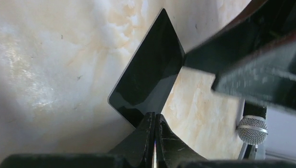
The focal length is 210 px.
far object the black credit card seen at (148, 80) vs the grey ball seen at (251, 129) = grey ball
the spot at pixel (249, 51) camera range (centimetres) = 17.9
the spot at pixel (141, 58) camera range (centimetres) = 14.2
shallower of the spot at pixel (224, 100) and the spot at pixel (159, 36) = spot at pixel (159, 36)
